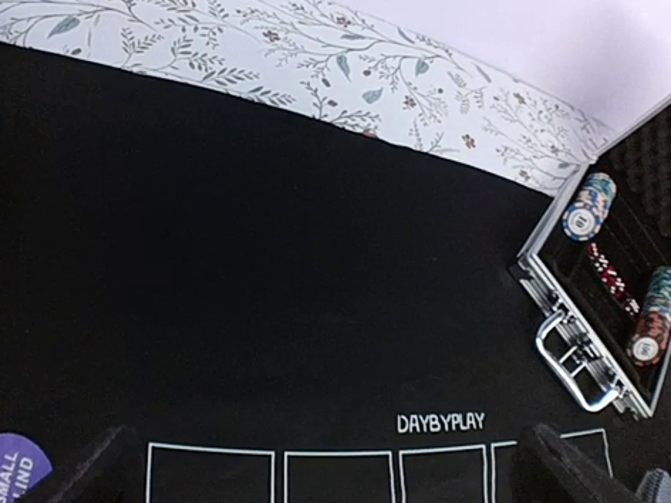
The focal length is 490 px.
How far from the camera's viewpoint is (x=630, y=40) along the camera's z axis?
481 mm

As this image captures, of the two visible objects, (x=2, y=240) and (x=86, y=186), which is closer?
(x=2, y=240)

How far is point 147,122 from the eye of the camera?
12.09 inches

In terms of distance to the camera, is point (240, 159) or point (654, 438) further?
point (654, 438)

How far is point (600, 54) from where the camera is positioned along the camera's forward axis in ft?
1.664

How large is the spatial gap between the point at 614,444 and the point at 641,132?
0.317 metres

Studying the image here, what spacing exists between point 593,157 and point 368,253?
0.325 m

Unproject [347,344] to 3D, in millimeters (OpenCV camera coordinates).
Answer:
(8, 60, 308)

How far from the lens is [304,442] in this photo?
26.9 centimetres

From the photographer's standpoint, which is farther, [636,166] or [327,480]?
[636,166]

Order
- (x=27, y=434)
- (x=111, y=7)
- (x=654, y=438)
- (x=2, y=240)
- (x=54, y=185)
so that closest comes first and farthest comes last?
(x=27, y=434)
(x=2, y=240)
(x=54, y=185)
(x=111, y=7)
(x=654, y=438)

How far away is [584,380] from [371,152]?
0.276 metres

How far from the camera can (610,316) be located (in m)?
0.434

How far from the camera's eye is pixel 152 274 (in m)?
0.270

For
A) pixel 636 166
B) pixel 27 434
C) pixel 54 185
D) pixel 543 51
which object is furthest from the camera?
pixel 543 51

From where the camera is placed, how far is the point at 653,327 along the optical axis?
0.410m

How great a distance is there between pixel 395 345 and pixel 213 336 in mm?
122

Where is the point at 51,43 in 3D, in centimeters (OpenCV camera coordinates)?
(-21.4, -15.3, 29.7)

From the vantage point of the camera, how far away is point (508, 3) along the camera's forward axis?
1.483ft

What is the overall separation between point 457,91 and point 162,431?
0.421 meters

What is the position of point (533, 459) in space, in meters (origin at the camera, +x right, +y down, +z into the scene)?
(0.040, 0.043, 0.087)

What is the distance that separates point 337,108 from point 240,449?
10.78 inches

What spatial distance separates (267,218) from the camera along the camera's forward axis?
0.320 metres
